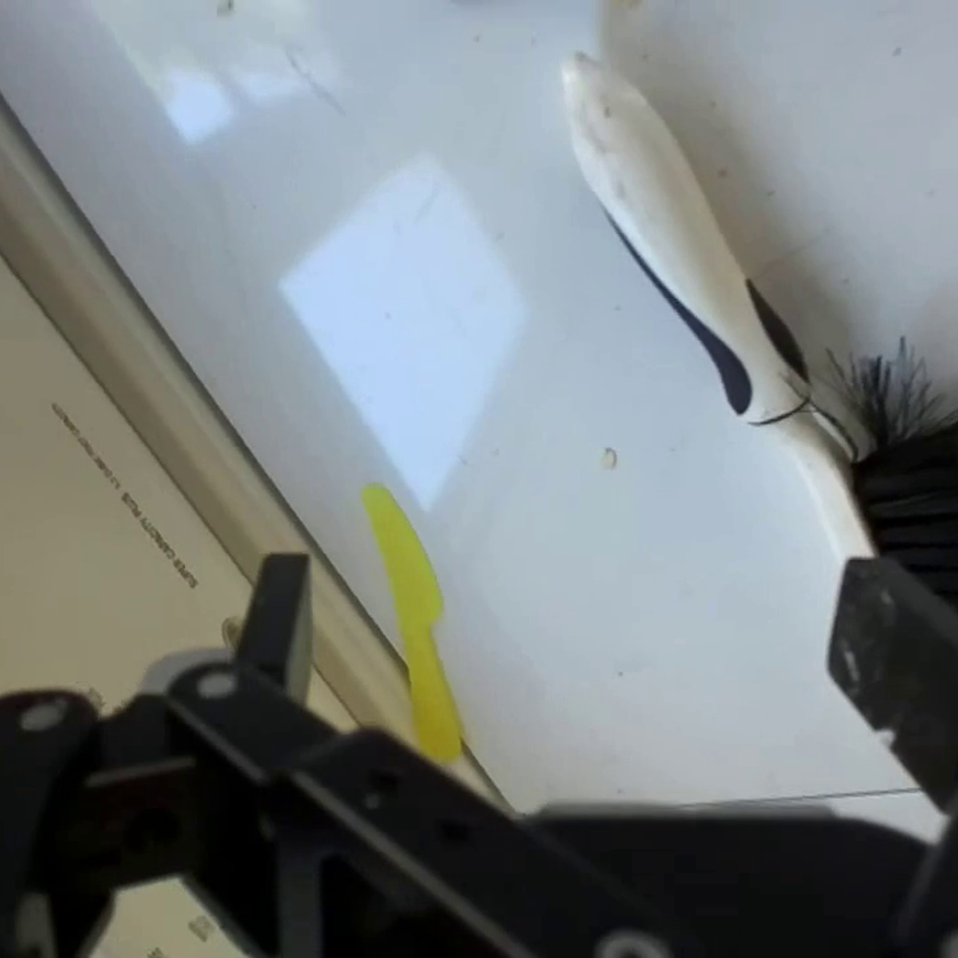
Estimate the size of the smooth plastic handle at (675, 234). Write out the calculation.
True size ≈ 12.3 cm
Edge pixels: (570, 59), (785, 417)
Size in pixels = √((785 - 570)² + (417 - 59)²) = 418 px
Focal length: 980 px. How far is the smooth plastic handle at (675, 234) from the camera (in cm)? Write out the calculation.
Distance = focal length × true size / size in pixels = 980 × 12.3 / 418 = 28.8 cm
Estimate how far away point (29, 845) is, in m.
0.088
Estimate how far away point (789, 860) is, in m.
0.090
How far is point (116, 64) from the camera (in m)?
0.341
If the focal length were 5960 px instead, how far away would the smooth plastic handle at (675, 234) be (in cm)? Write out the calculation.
Distance = focal length × true size / size in pixels = 5960 × 12.3 / 418 = 175.4 cm
